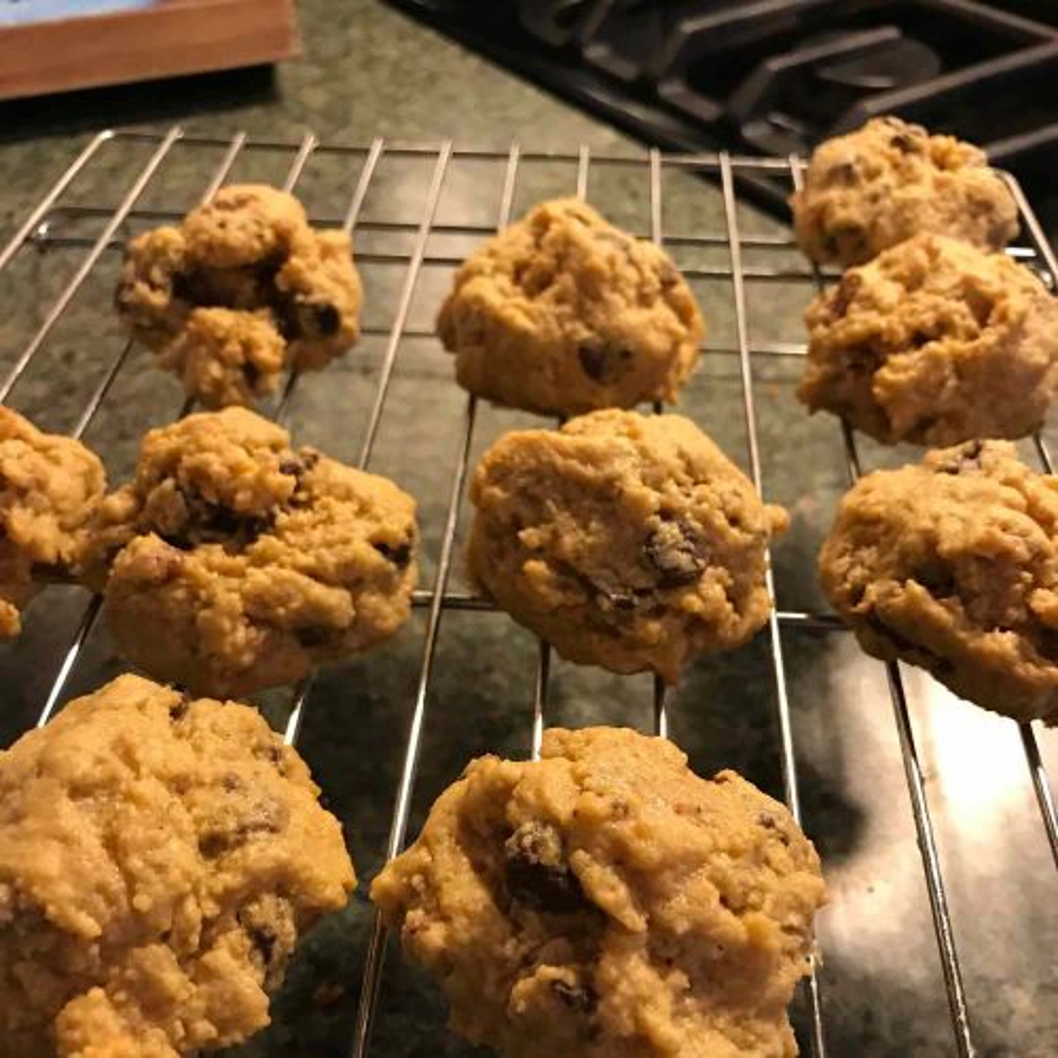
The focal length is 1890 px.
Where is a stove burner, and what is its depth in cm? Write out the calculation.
Pixel: (885, 68)
Opposite edges: (817, 79), (938, 58)
Span in pixels = sqrt((938 - 817)**2 + (79 - 58)**2) = 123 px
True span ~ 6.0 cm
Depth = focal length * true span / span in pixels = 1890 * 6.0 / 123 = 92.2 cm
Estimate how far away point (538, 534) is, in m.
0.629
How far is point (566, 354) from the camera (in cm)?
70.7
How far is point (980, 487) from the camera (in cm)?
63.1
